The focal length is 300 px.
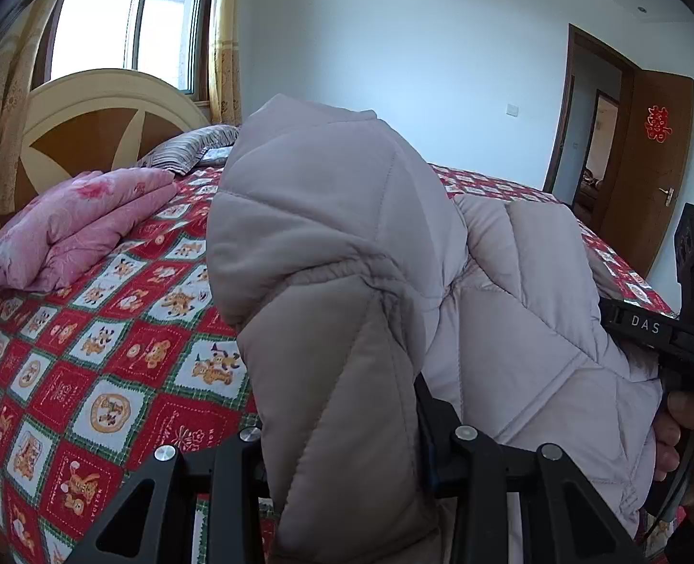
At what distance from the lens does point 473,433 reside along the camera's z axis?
7.0 cm

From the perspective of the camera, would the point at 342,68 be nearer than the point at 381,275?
No

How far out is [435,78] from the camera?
174.0cm

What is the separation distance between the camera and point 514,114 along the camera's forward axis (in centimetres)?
175.8

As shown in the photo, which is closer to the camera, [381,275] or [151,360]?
[381,275]

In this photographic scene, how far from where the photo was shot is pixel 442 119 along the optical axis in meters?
1.898

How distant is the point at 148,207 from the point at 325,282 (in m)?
0.745

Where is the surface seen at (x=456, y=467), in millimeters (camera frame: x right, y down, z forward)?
(29, 48, 63)

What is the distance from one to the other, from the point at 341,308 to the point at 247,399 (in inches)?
8.64

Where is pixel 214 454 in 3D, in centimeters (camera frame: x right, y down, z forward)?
(-3.9, 4.9, 6.8)

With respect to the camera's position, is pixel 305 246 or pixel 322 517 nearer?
pixel 322 517

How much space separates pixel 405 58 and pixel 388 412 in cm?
236.3

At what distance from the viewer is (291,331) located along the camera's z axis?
84mm

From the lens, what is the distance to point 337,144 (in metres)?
0.110

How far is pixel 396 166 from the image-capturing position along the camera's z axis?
0.394 ft

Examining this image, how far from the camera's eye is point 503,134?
1869mm

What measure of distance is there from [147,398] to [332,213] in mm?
272

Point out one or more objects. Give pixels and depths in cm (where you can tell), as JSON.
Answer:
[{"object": "pale puffer jacket", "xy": [352, 268], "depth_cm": 9.2}, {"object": "headboard", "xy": [103, 124]}]
